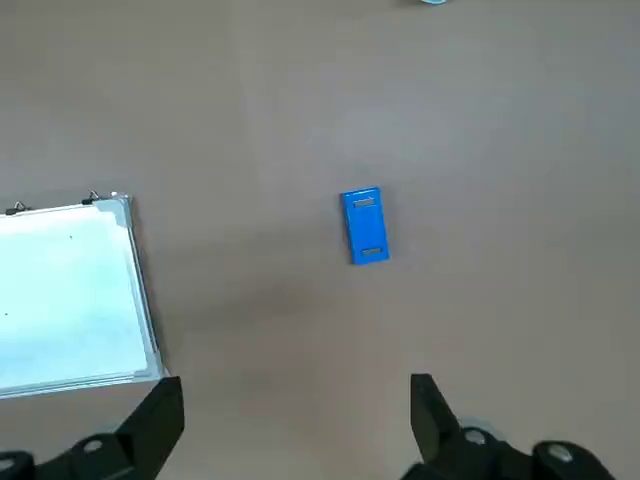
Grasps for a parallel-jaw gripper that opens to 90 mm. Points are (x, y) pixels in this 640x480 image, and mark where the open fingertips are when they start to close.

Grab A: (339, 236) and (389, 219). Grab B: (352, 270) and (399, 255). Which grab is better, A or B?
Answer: A

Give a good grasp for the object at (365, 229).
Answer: [[340, 229], [389, 221]]

